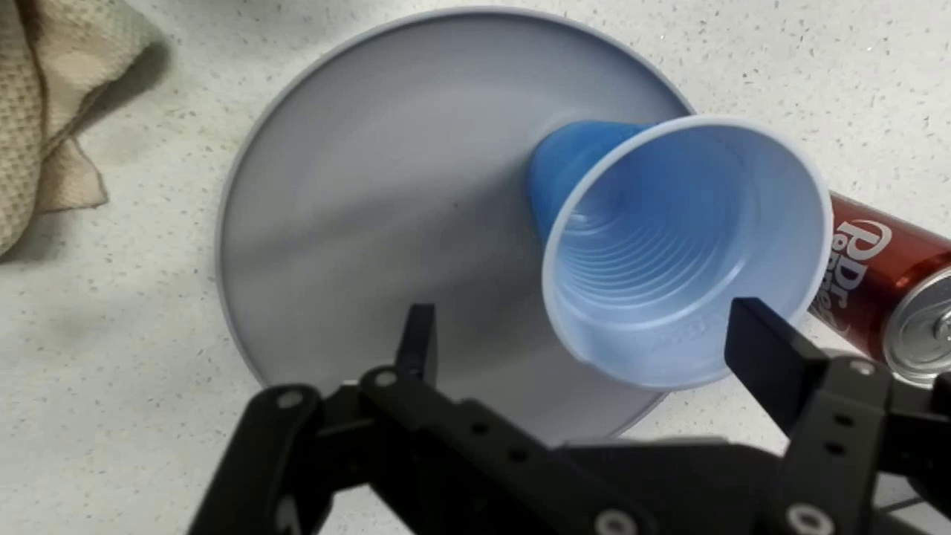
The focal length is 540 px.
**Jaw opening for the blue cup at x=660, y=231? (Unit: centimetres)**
9.1cm.

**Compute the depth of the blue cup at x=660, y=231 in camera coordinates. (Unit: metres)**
0.244m.

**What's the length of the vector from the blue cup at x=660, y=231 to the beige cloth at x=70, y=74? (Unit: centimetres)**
25.4cm.

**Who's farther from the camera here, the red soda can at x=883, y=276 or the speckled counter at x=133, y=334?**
The speckled counter.

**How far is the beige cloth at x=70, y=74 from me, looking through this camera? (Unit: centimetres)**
21.7cm.

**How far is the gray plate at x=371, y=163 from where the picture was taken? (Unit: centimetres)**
26.4cm.

